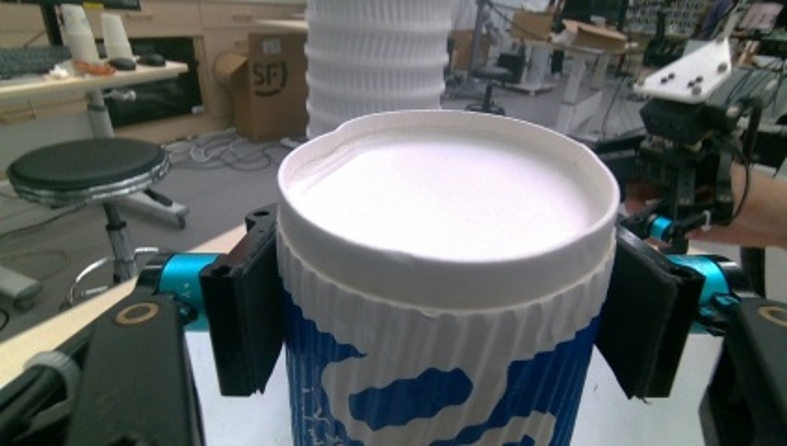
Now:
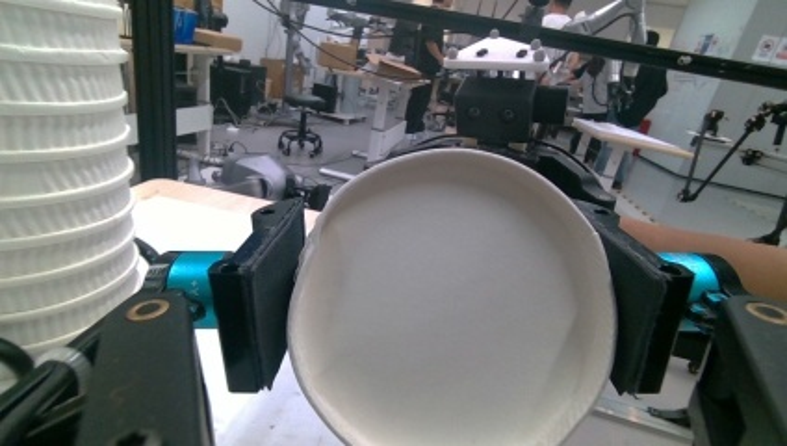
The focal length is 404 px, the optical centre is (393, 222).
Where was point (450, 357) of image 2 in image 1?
hidden
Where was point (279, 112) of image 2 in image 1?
[464, 85]
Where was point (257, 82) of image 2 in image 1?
hidden
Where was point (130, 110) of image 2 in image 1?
hidden
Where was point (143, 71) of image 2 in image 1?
hidden
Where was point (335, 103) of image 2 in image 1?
[521, 73]
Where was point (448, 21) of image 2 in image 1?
out of view
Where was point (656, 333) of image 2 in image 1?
on the gripper
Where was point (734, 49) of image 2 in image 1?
out of view
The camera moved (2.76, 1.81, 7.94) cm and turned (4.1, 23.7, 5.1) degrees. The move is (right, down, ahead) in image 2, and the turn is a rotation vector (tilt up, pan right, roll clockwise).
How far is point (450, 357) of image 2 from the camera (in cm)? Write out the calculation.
Same point in image 1: hidden, so can't triangulate
Estimated depth ≈ 8.3 cm
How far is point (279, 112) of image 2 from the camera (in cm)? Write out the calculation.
Same point in image 1: (464, 85)
Lens distortion: small
With the camera's turn undone = (464, 85) rotated by (-4.1, -23.7, -5.1) degrees = (283, 116)
Disparity in x = 283 - 279 = 4 px, too small to triangulate
Estimated depth ≈ 421.6 cm
